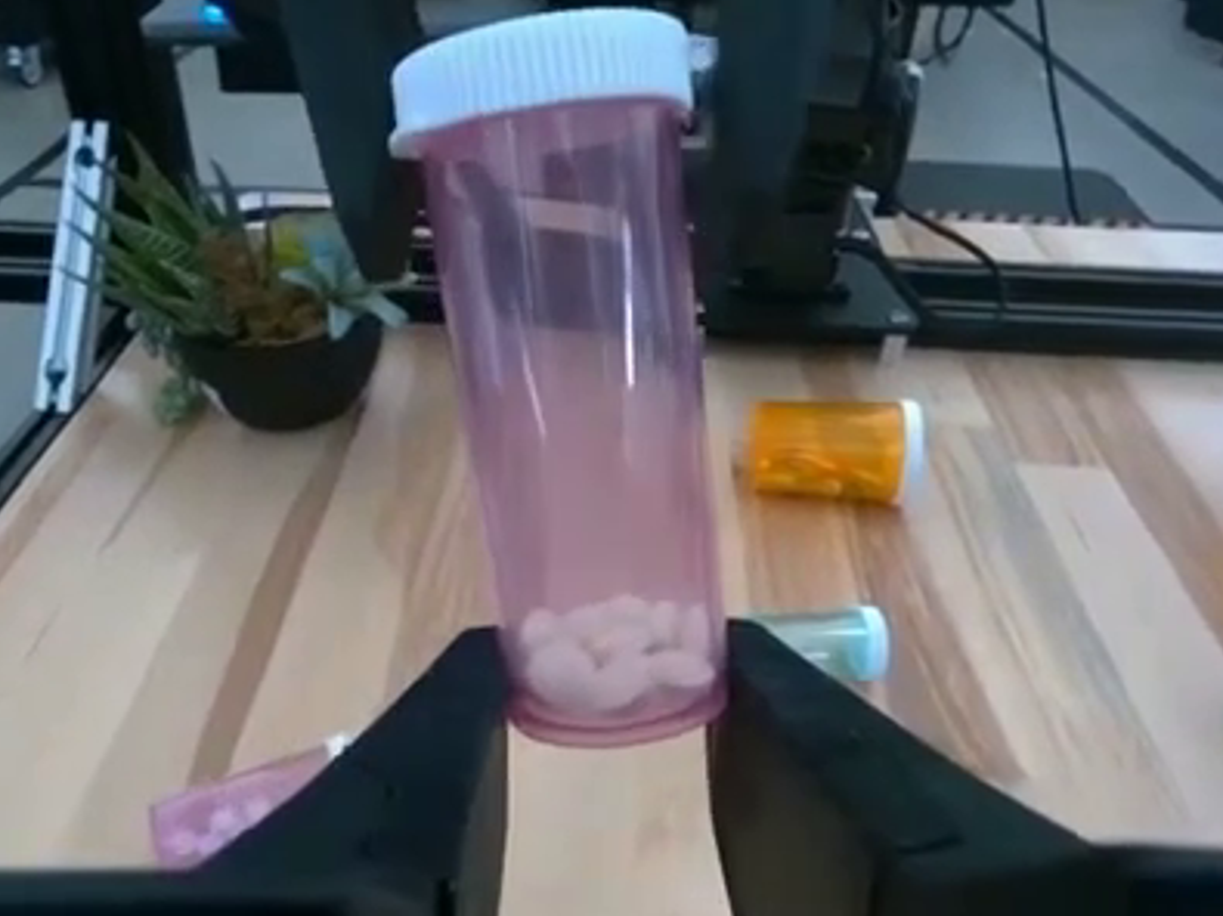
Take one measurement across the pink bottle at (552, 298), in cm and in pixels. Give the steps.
Physical size ≈ 6.5 cm
Opposite edges: (537, 15), (577, 744)
Apparent size = √((577 - 537)² + (744 - 15)²) = 730 px
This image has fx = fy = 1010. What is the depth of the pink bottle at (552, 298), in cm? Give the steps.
Depth = focal length × physical size / apparent size = 1010 × 6.5 / 730 = 9.0 cm
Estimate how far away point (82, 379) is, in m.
0.508
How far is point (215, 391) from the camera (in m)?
0.465
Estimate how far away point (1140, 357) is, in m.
0.535
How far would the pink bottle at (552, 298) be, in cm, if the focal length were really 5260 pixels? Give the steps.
Depth = focal length × physical size / apparent size = 5260 × 6.5 / 730 = 46.8 cm
